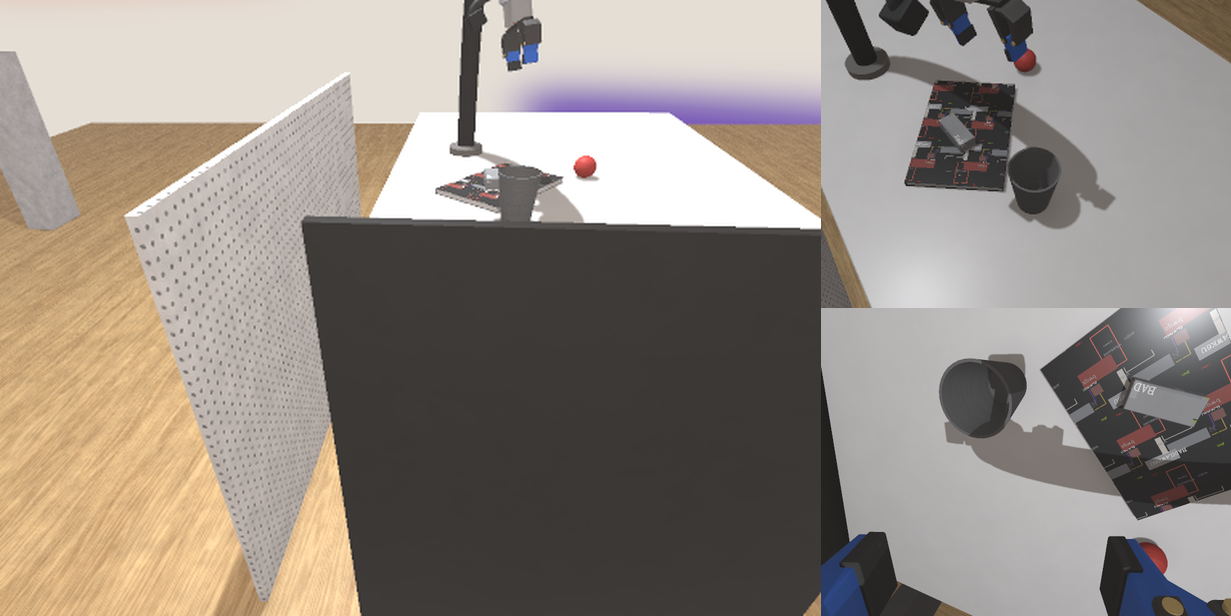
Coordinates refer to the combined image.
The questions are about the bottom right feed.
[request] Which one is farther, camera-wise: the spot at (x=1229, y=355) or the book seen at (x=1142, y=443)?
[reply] The book seen at (x=1142, y=443).
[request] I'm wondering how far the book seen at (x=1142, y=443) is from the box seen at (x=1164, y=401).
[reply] 6 cm.
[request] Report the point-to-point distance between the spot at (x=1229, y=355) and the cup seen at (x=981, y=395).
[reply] 27 cm.
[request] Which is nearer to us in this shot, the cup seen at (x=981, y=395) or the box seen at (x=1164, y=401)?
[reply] The box.
